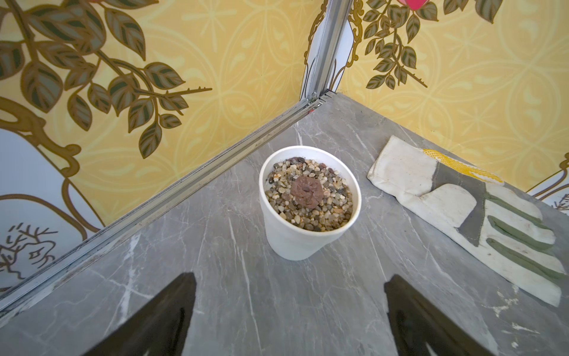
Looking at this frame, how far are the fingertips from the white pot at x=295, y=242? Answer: roughly 6.9 cm
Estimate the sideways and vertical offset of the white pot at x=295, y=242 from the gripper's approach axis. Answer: 0.8 cm to the right / 3.4 cm down
